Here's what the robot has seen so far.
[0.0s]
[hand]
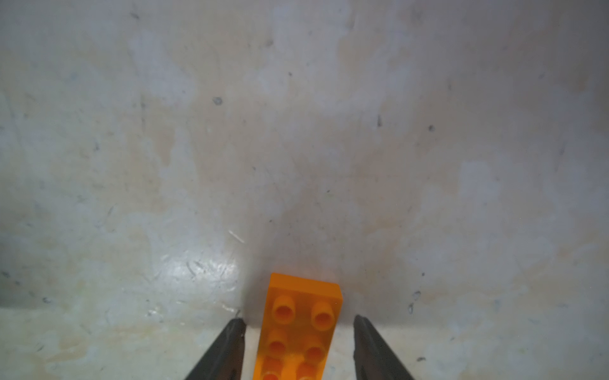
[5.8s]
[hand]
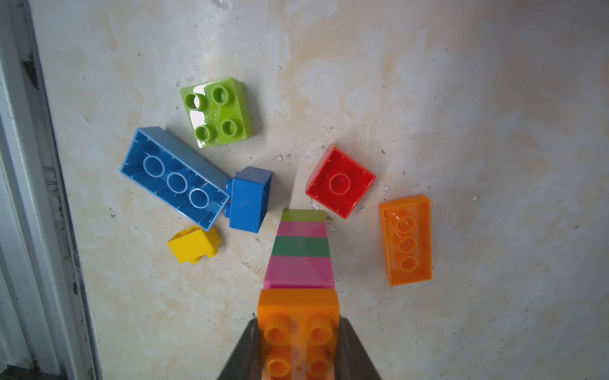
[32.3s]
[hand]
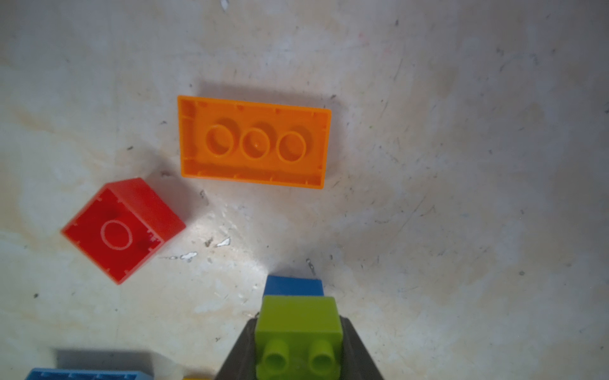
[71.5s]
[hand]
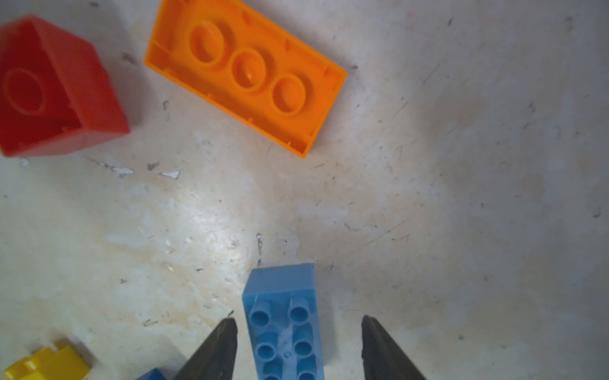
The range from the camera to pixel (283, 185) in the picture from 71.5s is 98 mm.
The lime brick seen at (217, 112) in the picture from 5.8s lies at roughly 126 mm from the camera.
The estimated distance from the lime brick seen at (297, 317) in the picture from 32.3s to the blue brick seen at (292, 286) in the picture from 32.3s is 40 mm.
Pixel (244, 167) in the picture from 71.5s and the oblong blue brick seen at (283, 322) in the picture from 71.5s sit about 66 mm from each other.
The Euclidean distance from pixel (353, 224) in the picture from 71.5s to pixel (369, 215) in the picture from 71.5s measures 8 mm.
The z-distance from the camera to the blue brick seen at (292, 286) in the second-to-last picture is 115 mm.
